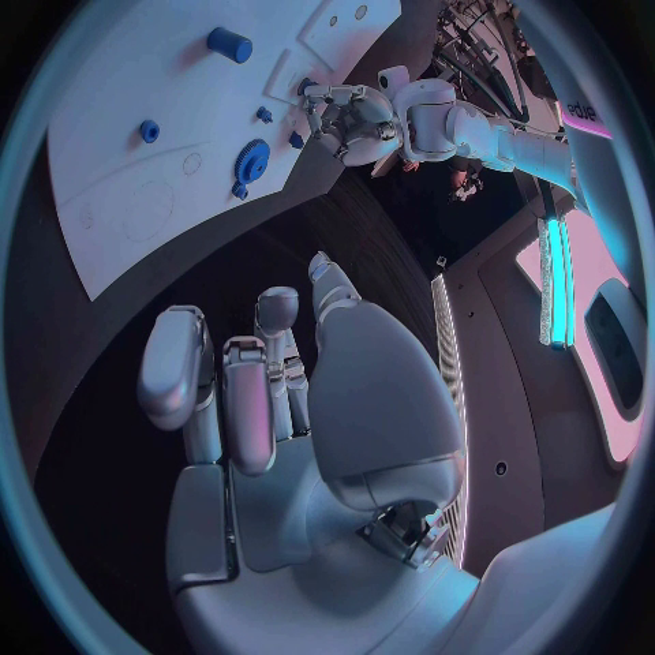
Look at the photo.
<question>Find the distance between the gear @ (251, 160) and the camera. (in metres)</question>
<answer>0.200 meters</answer>
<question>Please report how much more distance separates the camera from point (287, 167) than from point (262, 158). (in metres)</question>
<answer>0.111 meters</answer>
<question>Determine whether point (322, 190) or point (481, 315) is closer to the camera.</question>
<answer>Point (322, 190)</answer>
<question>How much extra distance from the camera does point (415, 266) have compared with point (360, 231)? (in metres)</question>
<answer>0.757 meters</answer>
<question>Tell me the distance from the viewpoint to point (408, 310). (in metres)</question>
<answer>1.546 meters</answer>
